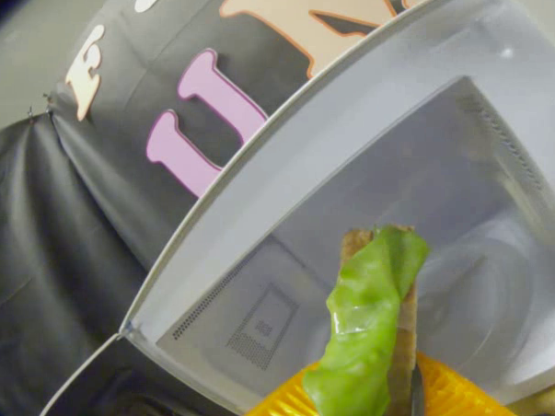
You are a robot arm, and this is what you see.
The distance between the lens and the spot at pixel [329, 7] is 37.3 cm.
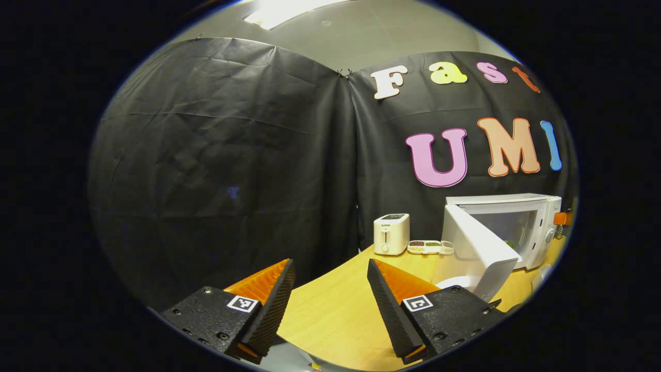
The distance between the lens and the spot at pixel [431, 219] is 65.8 cm.
